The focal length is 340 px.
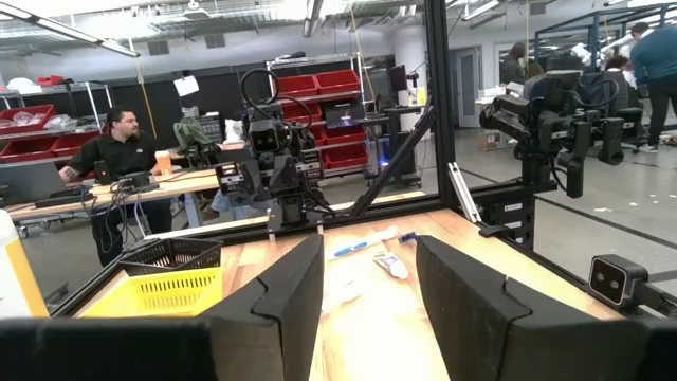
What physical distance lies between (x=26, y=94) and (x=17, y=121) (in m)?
0.319

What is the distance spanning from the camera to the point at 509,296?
0.065 meters

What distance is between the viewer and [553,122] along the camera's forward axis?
0.748 m

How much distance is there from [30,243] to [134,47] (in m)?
2.592

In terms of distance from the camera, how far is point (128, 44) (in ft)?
14.152

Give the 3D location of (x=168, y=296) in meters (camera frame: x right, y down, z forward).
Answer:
(-0.260, 0.155, 0.513)

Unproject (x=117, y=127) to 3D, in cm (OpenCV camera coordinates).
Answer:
(-175.0, -51.8, 266.0)

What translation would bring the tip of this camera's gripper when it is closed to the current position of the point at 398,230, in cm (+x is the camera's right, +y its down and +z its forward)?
(10.7, 5.6, 60.0)

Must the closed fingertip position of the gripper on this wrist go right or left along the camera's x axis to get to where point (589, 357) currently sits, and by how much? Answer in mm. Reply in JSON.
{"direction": "right", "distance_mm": 20}

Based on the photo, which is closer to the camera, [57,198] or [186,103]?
[57,198]

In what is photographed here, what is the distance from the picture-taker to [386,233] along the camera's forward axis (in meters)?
0.688

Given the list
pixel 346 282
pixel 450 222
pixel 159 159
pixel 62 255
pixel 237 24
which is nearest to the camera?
pixel 346 282

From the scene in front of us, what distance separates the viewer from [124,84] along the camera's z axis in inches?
167.31

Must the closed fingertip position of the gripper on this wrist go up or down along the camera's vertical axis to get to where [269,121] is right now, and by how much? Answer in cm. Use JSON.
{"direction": "up", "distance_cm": 14.4}

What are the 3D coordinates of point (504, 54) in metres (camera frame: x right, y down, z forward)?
(2.142, -1.832, 4.477)

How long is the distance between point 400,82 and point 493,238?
3.811 metres

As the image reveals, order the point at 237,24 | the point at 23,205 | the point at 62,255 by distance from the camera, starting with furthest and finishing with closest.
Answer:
1. the point at 237,24
2. the point at 62,255
3. the point at 23,205

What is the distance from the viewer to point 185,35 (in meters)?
4.354

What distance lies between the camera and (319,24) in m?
4.623

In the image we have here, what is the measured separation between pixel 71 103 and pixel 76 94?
199mm

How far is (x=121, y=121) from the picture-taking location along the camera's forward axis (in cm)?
266.7

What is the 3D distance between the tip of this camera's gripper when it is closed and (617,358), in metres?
0.075

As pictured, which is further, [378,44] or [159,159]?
[378,44]

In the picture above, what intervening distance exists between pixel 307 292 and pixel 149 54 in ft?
17.310

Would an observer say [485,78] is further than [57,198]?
Yes

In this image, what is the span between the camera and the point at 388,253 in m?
0.595

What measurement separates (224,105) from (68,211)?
2992 mm
